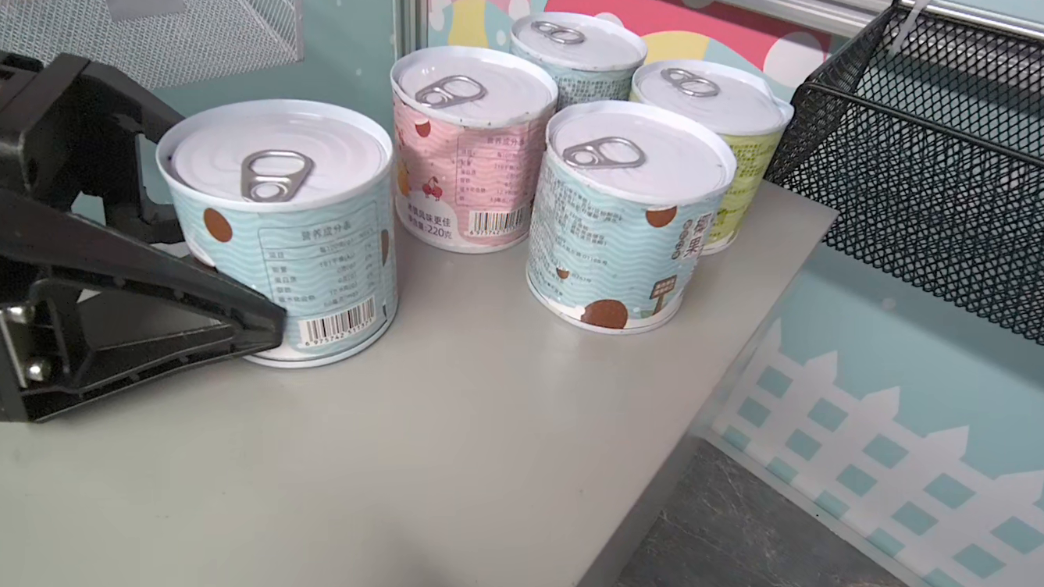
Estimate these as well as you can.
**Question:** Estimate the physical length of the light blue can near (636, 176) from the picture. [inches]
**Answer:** 3.8 inches

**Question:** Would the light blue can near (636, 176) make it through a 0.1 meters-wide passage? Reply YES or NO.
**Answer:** YES

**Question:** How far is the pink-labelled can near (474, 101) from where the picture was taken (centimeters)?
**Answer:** 22.6 centimeters

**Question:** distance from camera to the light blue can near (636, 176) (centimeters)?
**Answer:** 19.6 centimeters

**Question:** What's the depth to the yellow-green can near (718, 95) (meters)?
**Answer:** 0.252 meters

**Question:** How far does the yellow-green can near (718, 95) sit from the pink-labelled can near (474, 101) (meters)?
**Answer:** 0.121 meters

